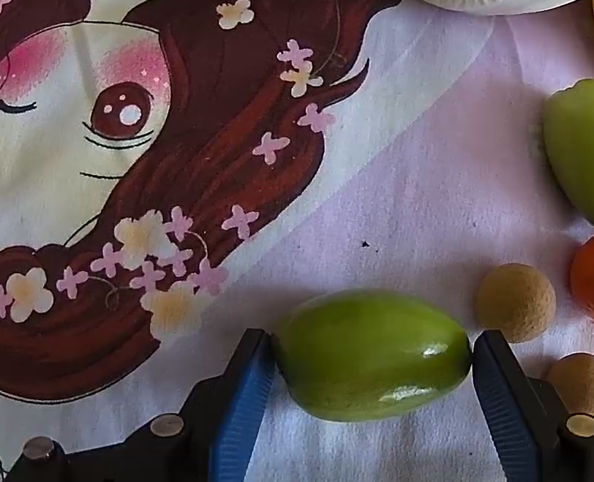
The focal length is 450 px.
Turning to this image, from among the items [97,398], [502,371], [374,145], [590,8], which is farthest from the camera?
[590,8]

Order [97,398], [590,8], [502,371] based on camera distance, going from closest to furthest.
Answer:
[502,371] → [97,398] → [590,8]

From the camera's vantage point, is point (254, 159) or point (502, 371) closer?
point (502, 371)

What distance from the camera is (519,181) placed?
5.68 inches

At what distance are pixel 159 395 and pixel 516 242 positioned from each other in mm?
126

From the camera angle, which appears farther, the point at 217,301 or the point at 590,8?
the point at 590,8

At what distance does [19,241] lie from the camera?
0.124 metres

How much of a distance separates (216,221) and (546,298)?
0.103m

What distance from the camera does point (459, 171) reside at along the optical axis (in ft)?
0.466

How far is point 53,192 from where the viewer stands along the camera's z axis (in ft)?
0.416

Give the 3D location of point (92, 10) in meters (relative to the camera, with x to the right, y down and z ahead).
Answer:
(-0.076, -0.079, 0.132)

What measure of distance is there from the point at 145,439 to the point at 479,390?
0.086 meters

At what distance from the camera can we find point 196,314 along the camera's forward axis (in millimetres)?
127

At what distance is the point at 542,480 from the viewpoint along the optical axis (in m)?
0.063

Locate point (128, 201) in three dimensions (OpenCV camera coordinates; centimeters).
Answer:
(-5.2, -1.1, 12.9)

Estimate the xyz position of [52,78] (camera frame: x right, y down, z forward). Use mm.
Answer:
(-85, -53, 129)

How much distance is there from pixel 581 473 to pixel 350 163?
0.108m

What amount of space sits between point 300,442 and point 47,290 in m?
0.089

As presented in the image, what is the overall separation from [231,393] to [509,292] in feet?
0.280

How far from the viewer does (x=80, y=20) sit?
131 mm

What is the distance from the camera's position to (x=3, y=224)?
0.124 m

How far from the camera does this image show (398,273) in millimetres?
136

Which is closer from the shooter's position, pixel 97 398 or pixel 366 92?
pixel 97 398
